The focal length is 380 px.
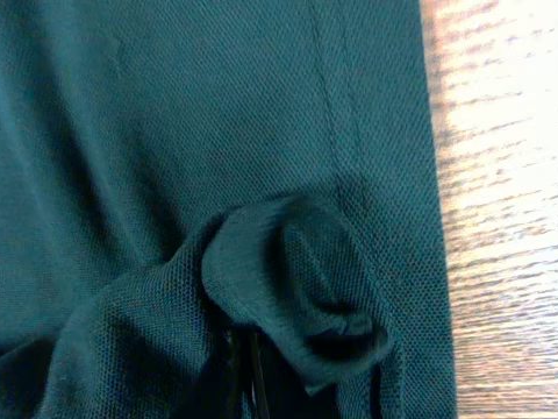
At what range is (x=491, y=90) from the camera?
0.249 ft

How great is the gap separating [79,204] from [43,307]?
4.1cm

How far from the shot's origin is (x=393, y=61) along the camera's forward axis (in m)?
0.08

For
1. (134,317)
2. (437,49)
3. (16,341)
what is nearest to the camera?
(437,49)

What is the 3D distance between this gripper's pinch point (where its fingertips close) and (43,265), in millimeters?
70

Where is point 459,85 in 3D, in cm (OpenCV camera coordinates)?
(3.6, -2.5, 7.7)

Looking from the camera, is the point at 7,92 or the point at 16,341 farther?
the point at 16,341

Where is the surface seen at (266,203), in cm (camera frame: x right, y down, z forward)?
(-0.3, -0.1, 8.9)

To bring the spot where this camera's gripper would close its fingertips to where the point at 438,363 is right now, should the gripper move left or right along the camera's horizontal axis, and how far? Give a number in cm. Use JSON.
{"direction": "right", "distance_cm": 4.4}

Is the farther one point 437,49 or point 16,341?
point 16,341

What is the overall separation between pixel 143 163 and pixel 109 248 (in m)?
0.03

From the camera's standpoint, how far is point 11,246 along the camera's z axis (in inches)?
4.48

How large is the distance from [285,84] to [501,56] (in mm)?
42

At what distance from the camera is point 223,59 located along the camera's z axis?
0.09 metres

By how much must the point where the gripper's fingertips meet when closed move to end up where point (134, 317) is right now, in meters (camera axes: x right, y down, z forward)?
(-0.032, -0.006, 0.003)

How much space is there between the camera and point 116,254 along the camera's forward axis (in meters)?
0.10

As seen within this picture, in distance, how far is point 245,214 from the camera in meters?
0.09

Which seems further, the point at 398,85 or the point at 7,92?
the point at 7,92

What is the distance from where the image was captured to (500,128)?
3.04 inches

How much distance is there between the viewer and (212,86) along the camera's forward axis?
0.09 meters

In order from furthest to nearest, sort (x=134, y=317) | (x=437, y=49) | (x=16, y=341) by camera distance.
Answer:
(x=16, y=341)
(x=134, y=317)
(x=437, y=49)

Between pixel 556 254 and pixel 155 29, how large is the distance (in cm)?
10.1

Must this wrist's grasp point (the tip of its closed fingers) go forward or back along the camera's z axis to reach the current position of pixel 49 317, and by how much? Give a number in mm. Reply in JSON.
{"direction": "forward", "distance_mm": 23}

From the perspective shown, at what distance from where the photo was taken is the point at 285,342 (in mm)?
88

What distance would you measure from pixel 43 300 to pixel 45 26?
8.2 cm

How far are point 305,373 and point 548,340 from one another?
54mm

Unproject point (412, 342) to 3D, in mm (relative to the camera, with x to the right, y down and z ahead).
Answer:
(31, 31, 89)
